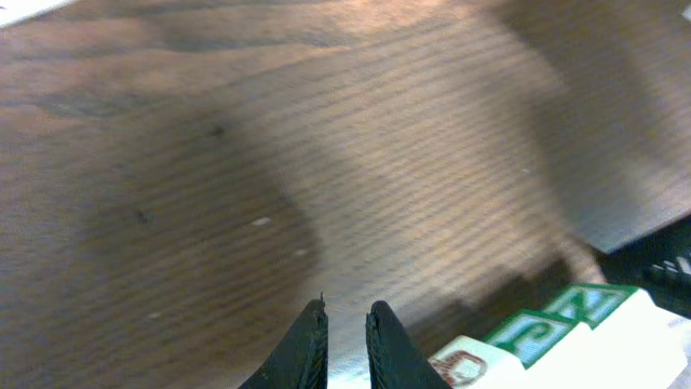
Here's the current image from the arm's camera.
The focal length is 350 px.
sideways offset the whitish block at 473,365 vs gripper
right 4.1cm
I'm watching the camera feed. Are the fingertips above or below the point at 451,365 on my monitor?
above
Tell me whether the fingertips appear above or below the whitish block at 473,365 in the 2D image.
above
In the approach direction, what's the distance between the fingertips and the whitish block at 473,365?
0.5cm
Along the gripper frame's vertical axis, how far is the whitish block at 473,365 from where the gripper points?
down 2.5cm
